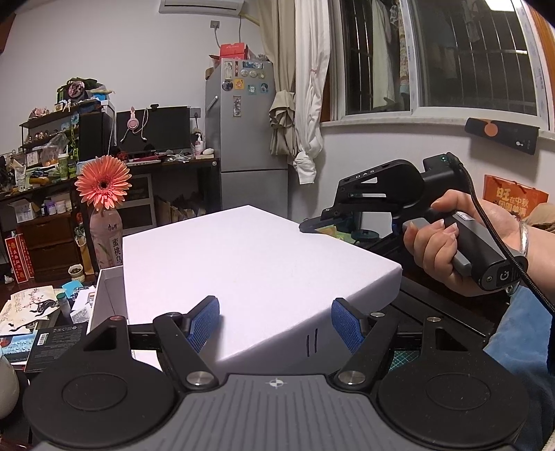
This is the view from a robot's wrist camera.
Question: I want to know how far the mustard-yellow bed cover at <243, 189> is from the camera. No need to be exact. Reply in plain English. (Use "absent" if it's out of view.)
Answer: absent

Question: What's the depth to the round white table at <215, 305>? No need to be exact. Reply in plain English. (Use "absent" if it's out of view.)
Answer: absent

